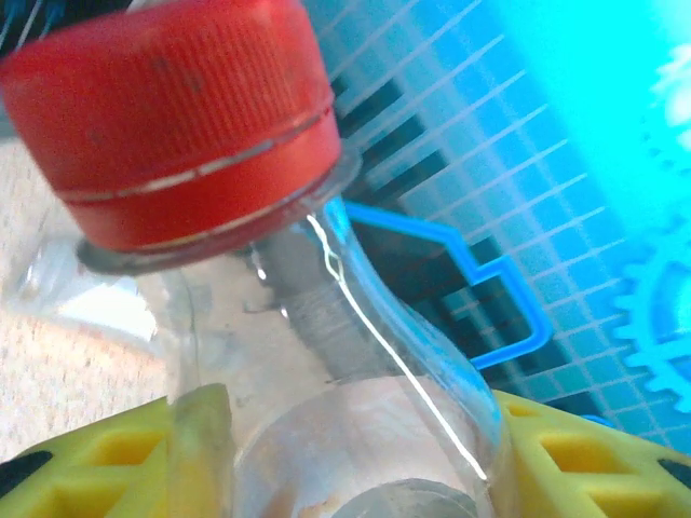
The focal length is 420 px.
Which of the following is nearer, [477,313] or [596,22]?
[596,22]

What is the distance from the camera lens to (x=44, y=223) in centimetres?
39.4

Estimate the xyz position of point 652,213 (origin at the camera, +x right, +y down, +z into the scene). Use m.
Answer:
(0.285, -0.042, 0.386)

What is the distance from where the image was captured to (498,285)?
0.47m

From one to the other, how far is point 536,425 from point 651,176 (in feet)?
1.32

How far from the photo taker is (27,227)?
382mm

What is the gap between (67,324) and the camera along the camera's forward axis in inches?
14.35

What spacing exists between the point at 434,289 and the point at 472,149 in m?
0.17

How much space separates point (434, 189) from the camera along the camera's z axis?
17.83 inches

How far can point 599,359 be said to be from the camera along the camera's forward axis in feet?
1.50

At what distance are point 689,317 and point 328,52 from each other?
17.74 inches

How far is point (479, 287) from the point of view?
0.48m

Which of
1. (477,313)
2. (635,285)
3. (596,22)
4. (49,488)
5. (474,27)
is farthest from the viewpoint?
(477,313)

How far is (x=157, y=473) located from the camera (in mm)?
60

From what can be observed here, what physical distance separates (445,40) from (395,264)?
0.796 feet

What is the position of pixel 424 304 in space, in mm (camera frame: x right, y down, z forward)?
(96, 56, 510)

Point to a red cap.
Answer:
(178,120)
